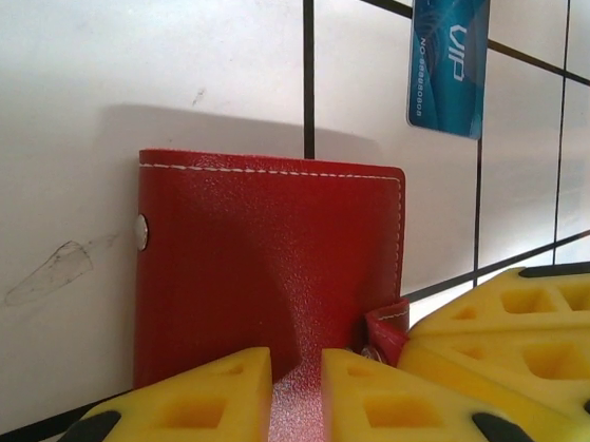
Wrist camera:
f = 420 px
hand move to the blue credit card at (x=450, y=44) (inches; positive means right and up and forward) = 2, 2, 4
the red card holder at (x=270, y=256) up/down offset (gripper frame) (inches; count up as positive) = 1
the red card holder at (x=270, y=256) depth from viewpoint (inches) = 4
